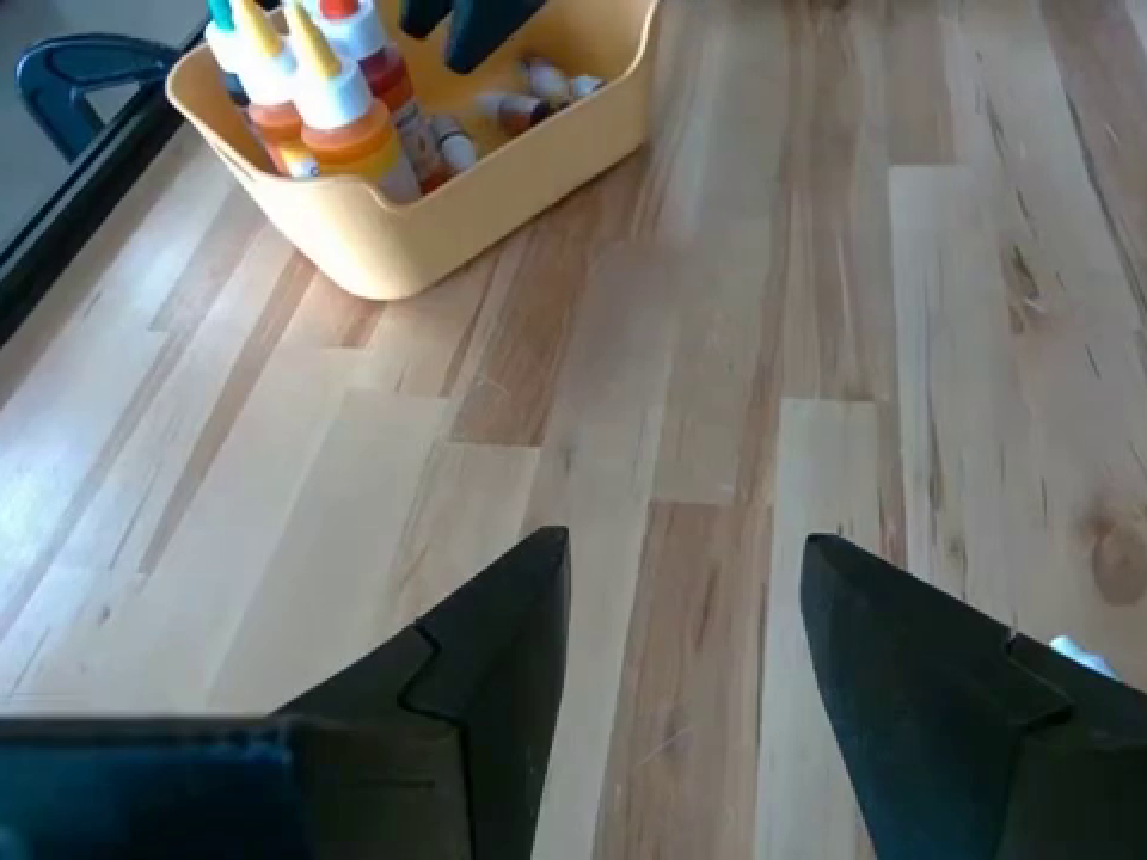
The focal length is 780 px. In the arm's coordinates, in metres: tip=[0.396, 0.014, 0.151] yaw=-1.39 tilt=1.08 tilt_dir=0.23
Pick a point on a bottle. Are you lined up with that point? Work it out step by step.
Bottle: pixel (347, 120)
Going straight down, the gripper lands at: (723, 836)
Gap right in the picture ≈ -0.120 m
Gap up in the picture ≈ 0.223 m
Picture right, in the arm's axes = (cos(yaw), sin(yaw)) = (cos(-1.39), sin(-1.39)) = (0.180, -0.984)
Picture up, in the arm's axes = (-sin(yaw), cos(yaw)) = (0.984, 0.180)
Move = gap right × picture right + gap up × picture up = -0.120 × (0.180, -0.984) + 0.223 × (0.984, 0.180) = (0.198, 0.158) m
New position = tip + move = (0.396, 0.014) + (0.198, 0.158) = (0.594, 0.172) m
Distance to move = √(0.198² + 0.158²) = 0.253 m
Lined up (within 0.02 m)? 0.253 ≥ 0.02, so no
